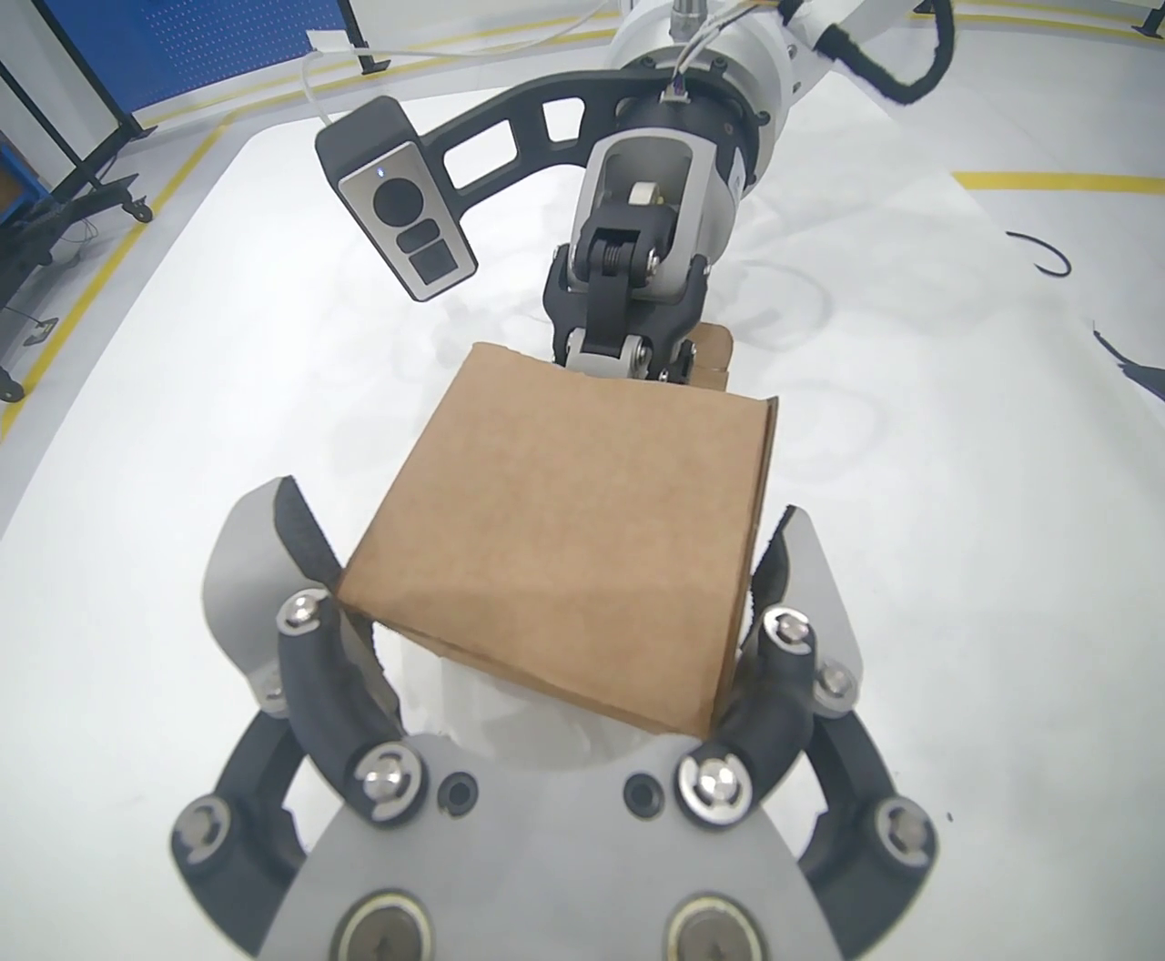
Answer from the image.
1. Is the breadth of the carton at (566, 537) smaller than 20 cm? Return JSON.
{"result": true}
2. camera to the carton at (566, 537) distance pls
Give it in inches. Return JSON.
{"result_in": 3.6}
